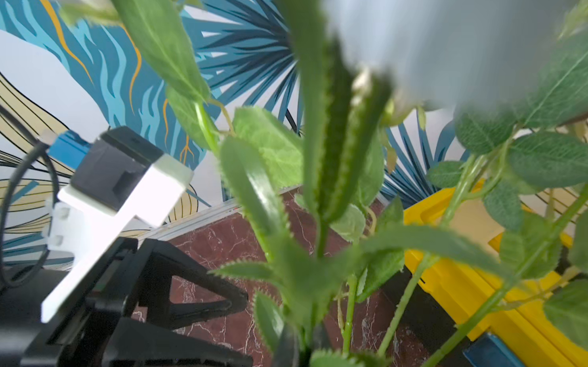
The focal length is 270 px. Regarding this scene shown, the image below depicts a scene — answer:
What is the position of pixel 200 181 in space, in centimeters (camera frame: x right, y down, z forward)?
(-20.1, -0.4, 58.2)

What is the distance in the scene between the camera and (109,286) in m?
0.155

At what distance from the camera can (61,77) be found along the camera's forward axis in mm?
370

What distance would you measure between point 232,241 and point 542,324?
1.459ft

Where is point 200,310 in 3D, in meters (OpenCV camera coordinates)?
(-0.074, 0.094, 0.216)

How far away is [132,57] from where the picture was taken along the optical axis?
0.392 metres

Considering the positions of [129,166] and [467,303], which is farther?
[467,303]

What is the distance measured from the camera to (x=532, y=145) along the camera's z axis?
0.138m

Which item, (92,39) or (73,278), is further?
(92,39)

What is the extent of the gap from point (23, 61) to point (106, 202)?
35.7cm

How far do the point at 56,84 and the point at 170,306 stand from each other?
0.349 metres

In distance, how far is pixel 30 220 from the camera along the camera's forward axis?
1.530 ft

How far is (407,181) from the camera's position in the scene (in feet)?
1.753

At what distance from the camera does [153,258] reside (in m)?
0.195

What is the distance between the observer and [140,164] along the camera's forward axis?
13.3 centimetres

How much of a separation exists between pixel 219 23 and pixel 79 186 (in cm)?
37.4

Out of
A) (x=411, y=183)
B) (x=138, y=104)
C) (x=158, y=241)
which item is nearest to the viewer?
(x=158, y=241)

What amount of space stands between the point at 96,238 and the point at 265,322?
9.8cm

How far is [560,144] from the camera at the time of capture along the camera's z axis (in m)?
0.133

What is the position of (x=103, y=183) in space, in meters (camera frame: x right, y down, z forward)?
(-0.092, 0.000, 0.132)

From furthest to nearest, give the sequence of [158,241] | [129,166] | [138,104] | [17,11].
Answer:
[138,104], [17,11], [158,241], [129,166]

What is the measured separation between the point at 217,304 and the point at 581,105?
254 mm
